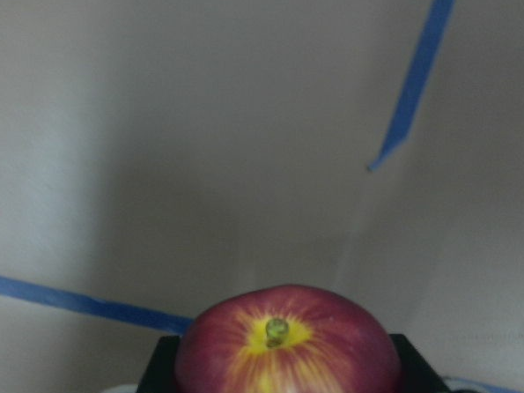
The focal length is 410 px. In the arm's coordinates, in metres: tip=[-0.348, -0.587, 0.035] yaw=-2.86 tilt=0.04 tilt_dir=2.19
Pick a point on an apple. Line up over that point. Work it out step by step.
Apple: pixel (284, 349)
Spot straight below the gripper: (273, 303)
Gap right in the image ~ -0.001 m
Gap up in the image ~ 0.020 m (measured parallel to the ground, though from here the point appears below the landing spot)
Image right, in the arm's axes = (cos(yaw), sin(yaw)) = (cos(-2.86), sin(-2.86)) = (-0.961, -0.278)
Image up, in the arm's axes = (-sin(yaw), cos(yaw)) = (0.278, -0.961)
Move = gap right * image right + gap up * image up = -0.001 * (-0.961, -0.278) + 0.020 * (0.278, -0.961) = (0.007, -0.019) m
New position = tip + move = (-0.348, -0.587) + (0.007, -0.019) = (-0.341, -0.606) m
Distance to move = sqrt(0.007**2 + (-0.019)**2) = 0.02025 m
Lined up before the move (within 0.02 m)? 0.02025 >= 0.02, so no
